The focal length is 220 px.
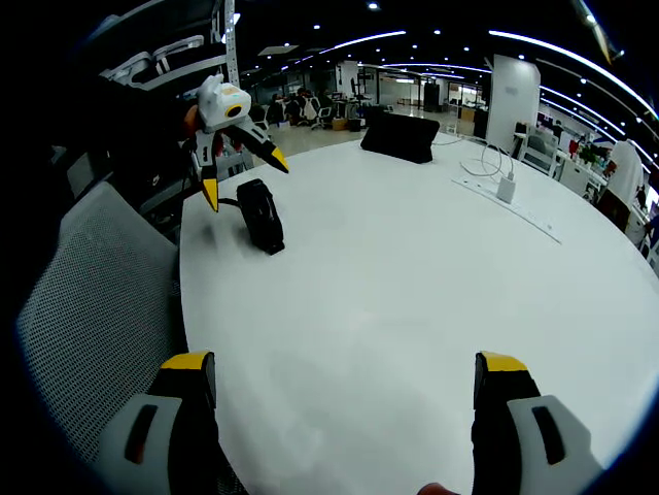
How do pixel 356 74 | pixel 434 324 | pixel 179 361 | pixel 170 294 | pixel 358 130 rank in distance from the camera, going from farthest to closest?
pixel 356 74, pixel 358 130, pixel 170 294, pixel 434 324, pixel 179 361

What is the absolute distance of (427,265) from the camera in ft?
0.839

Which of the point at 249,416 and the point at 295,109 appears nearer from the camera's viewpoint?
the point at 249,416

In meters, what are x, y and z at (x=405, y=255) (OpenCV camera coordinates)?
(0.085, 0.002, 0.273)

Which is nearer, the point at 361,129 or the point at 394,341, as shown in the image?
the point at 394,341

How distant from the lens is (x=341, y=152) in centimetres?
63.2

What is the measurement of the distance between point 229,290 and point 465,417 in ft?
0.951

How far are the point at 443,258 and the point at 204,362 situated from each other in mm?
274

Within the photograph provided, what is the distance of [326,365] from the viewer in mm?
176

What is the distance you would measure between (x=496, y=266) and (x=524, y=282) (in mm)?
49

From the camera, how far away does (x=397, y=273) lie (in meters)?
0.251

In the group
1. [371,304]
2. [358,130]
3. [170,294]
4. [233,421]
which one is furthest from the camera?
[358,130]

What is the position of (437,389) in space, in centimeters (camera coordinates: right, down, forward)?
(8.4, 11.5, 14.7)

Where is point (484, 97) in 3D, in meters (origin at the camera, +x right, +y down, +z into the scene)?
(3.760, -4.033, 3.596)

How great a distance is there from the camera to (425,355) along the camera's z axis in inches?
6.83

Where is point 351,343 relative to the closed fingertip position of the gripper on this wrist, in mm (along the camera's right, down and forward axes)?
(8, 21, 65)

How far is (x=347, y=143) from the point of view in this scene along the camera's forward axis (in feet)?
2.352

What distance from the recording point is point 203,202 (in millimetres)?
464

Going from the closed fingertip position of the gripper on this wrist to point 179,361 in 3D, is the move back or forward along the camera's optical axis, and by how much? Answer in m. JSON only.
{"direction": "back", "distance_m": 0.048}

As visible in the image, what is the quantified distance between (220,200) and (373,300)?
0.416 m

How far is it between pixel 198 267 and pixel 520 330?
436 millimetres

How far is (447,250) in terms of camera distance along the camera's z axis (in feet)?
0.899

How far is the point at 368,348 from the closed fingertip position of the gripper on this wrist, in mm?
69

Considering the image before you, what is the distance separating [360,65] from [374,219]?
6411mm

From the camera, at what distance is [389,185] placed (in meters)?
0.429

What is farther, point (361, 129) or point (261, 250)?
point (361, 129)

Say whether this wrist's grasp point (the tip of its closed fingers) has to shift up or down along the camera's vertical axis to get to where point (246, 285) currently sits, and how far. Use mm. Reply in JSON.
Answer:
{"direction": "up", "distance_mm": 23}
